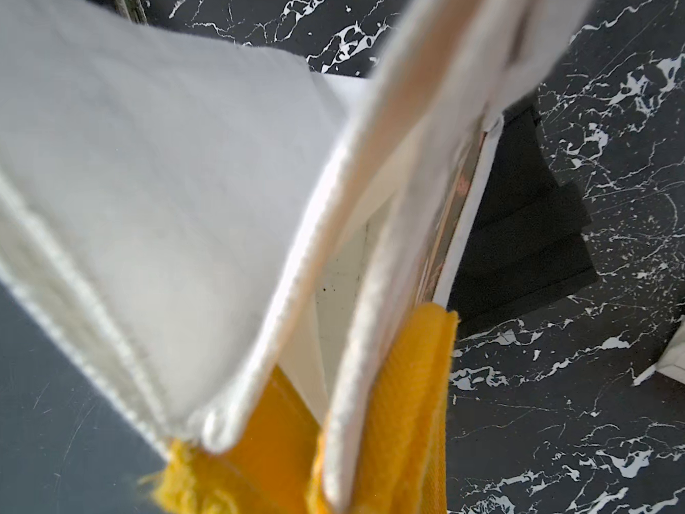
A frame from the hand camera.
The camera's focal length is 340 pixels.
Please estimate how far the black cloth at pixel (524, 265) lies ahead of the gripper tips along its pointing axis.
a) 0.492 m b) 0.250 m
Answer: b
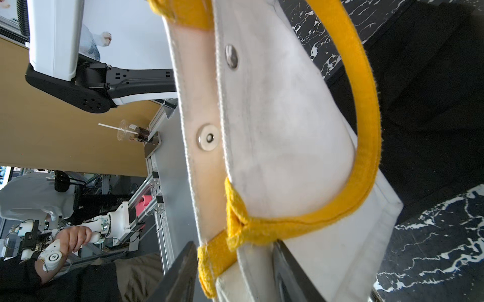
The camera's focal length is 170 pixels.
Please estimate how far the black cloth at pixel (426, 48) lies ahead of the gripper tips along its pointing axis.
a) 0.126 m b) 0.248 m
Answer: b
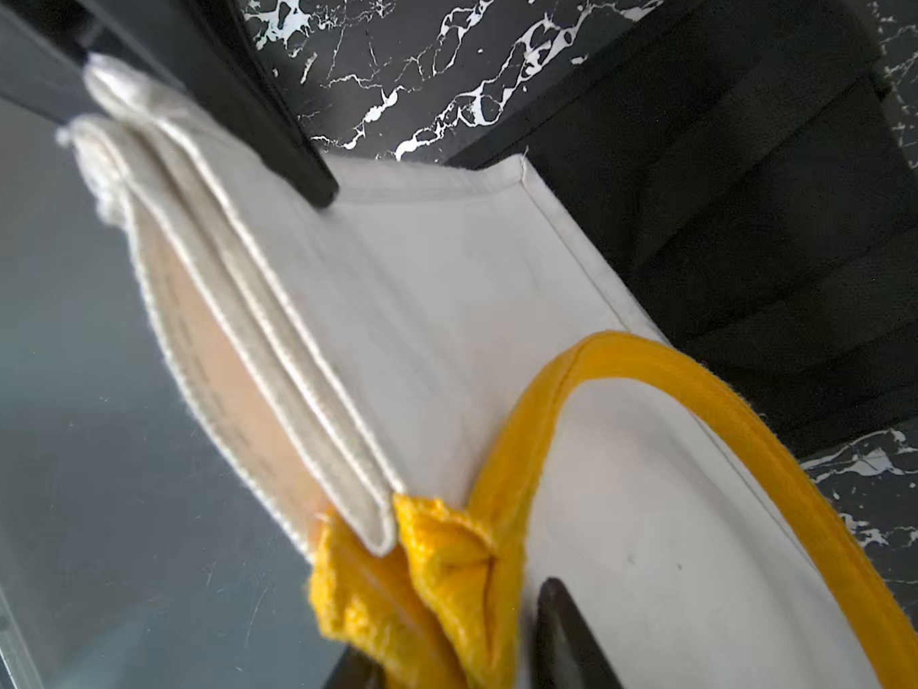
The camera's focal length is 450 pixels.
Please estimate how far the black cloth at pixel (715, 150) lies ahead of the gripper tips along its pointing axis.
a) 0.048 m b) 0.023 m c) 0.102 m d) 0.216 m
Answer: d
